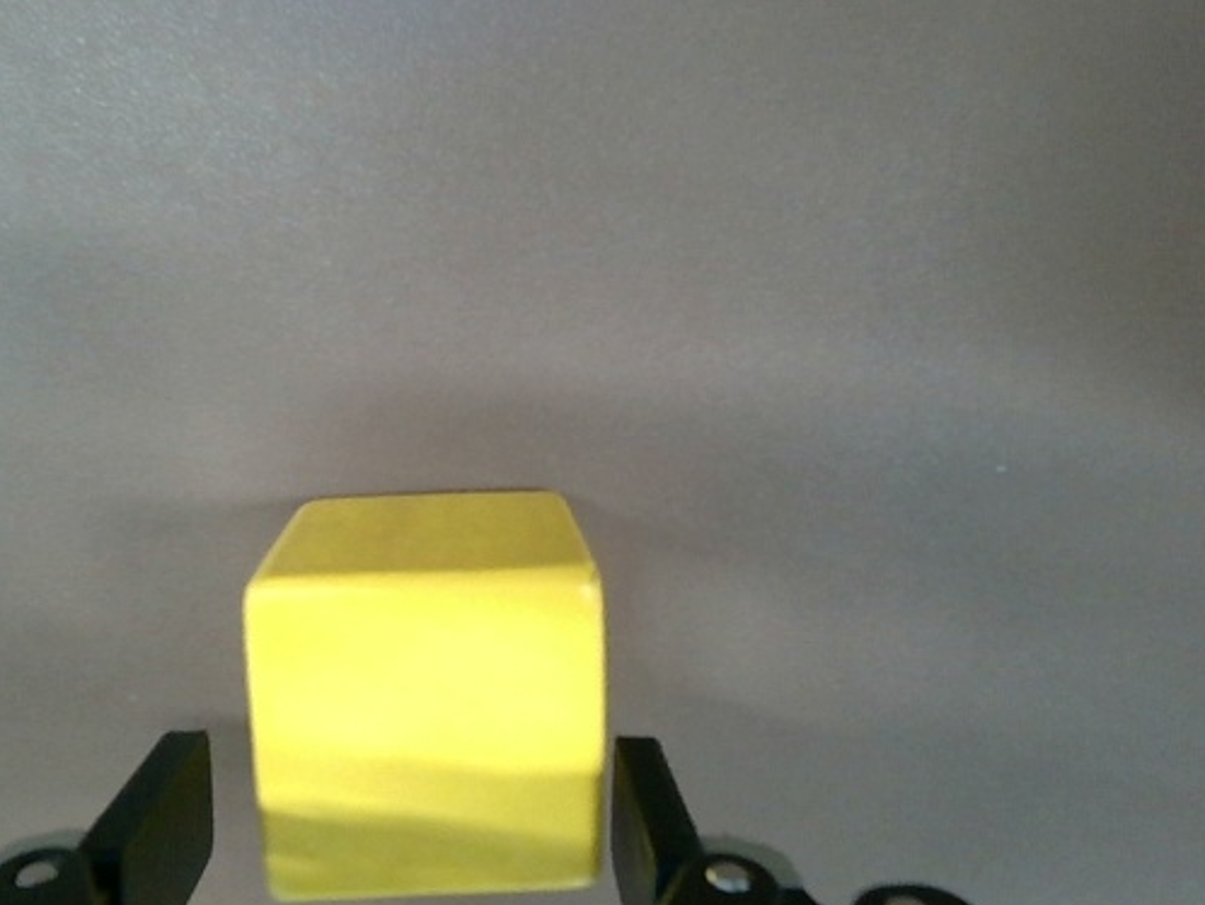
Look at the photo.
How wide does the yellow block measure?
(A) 2 cm
(B) 5 cm
(C) 10 cm
B
What is the depth value of the yellow block?
(A) 13 cm
(B) 36 cm
(C) 8 cm
(D) 21 cm
A
